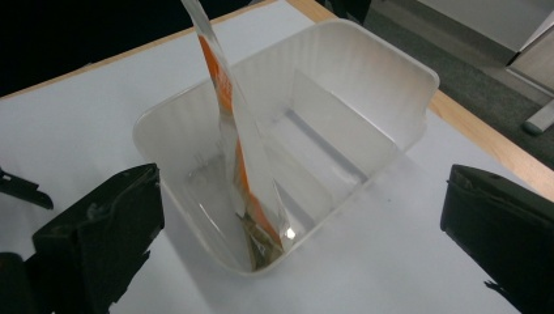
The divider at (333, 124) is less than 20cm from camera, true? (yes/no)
No
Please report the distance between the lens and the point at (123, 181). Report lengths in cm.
About 7.3cm
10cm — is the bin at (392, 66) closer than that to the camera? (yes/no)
No
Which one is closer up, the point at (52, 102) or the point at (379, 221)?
The point at (379, 221)
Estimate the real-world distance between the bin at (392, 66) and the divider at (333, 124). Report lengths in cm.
About 7.8cm
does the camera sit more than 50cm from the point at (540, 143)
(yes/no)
Yes
